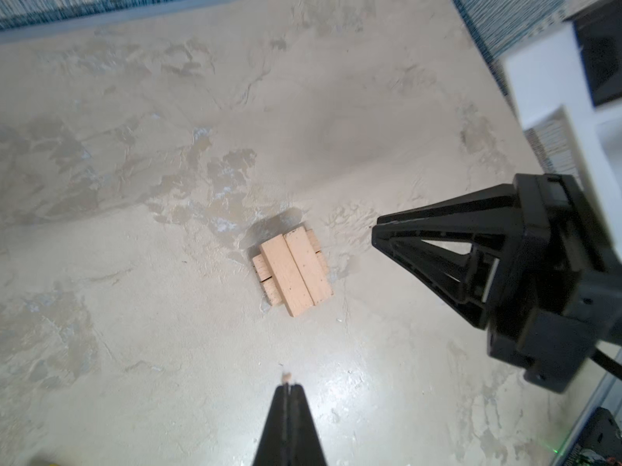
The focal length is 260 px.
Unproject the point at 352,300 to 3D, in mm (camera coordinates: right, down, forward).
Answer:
(48, 74, 318)

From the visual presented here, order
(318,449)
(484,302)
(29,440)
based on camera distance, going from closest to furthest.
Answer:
(318,449), (484,302), (29,440)

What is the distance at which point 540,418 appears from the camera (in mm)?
395

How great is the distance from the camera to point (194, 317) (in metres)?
0.25

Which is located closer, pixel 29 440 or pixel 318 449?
pixel 318 449

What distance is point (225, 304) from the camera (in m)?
0.26

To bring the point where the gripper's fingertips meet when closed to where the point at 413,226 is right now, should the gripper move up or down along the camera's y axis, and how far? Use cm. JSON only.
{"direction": "up", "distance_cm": 5.2}

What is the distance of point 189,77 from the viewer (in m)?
0.29

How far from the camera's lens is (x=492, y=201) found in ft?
0.53

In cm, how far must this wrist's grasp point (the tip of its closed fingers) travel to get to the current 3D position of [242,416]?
20.7

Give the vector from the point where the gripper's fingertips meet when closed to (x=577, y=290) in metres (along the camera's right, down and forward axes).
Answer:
(0.107, -0.028, 0.012)

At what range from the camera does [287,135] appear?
32.0 cm

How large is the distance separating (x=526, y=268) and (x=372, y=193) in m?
0.23

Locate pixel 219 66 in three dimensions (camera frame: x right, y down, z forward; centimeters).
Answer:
(-11.1, -18.8, 30.1)

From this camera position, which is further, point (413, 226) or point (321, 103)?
point (321, 103)

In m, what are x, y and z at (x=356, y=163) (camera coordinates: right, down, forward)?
(0.059, -0.088, 0.351)

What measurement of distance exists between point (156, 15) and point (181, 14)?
28mm

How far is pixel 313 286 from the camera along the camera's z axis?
27.2 cm

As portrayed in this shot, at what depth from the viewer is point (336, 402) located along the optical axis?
291 millimetres

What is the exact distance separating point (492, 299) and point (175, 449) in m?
0.28

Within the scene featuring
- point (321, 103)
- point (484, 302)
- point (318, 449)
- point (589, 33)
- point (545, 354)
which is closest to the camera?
point (318, 449)

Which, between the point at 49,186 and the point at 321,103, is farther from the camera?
the point at 321,103

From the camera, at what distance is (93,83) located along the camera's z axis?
9.73 inches

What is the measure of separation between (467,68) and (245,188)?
0.45 m

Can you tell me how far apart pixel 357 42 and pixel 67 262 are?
0.44m

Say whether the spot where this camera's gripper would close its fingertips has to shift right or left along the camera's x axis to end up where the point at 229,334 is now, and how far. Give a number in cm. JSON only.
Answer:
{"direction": "left", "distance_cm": 7.5}

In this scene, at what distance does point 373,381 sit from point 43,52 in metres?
0.48
